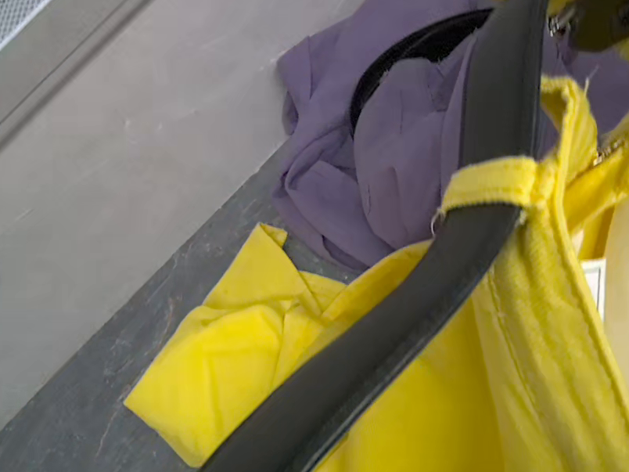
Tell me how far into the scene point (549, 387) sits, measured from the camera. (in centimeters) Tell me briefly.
Relative to the camera, point (549, 387) sits at a depth of 13.2 cm.
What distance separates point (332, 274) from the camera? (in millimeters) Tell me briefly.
In camera coordinates, point (332, 274) has a depth of 530 mm.
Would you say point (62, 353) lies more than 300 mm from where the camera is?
Yes
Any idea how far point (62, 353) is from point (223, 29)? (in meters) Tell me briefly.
Between point (62, 353) and point (223, 29), the distance is 0.423 m.
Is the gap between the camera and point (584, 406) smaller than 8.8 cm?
No
